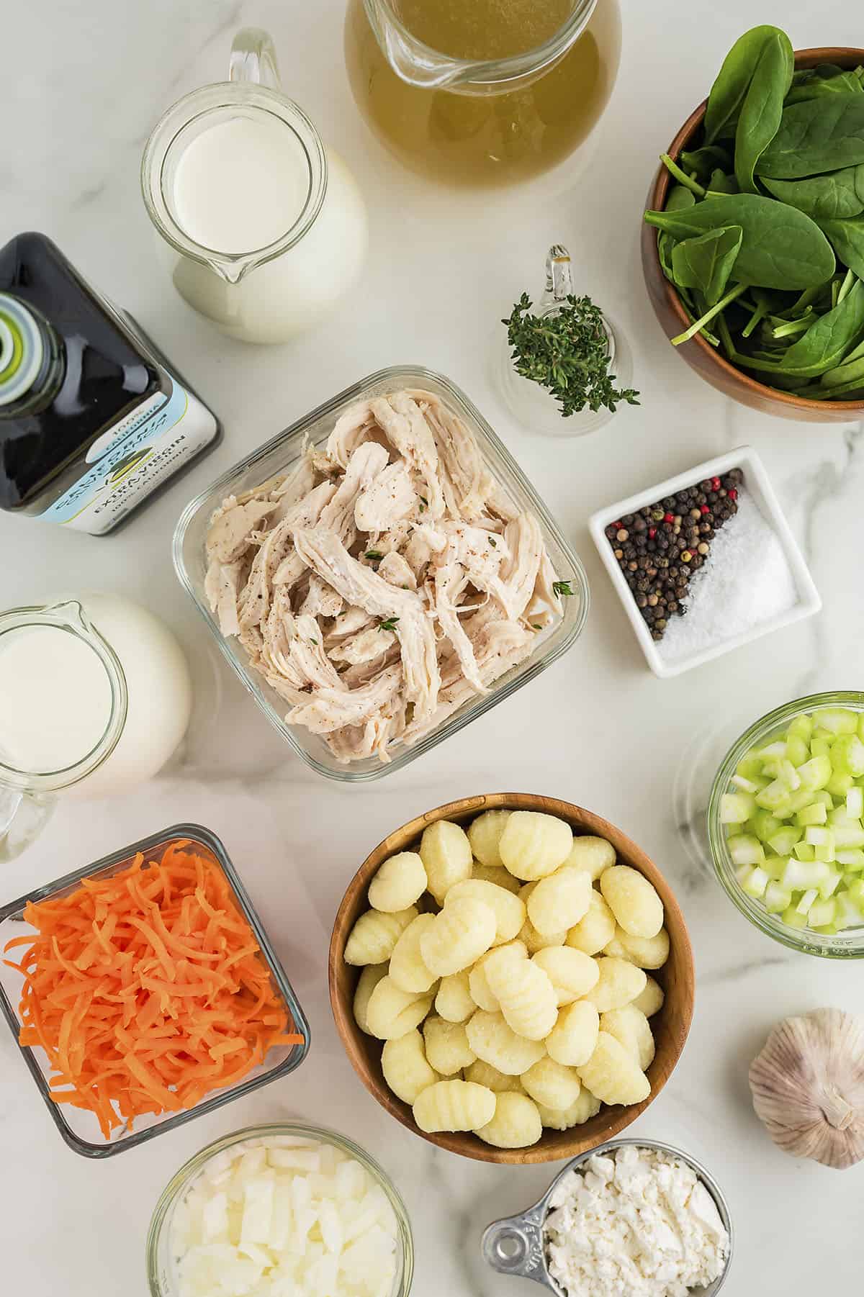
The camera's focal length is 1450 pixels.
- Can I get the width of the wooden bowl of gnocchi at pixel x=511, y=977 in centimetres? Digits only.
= 14.2
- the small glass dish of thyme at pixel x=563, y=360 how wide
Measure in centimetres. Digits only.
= 5.3
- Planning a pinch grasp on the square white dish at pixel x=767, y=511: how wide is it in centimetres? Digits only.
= 8.5
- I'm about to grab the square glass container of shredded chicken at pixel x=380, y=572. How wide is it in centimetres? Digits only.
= 13.2
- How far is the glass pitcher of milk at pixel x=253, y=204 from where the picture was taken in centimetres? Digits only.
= 52.0
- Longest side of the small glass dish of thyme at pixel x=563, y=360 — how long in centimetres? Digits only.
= 7.5
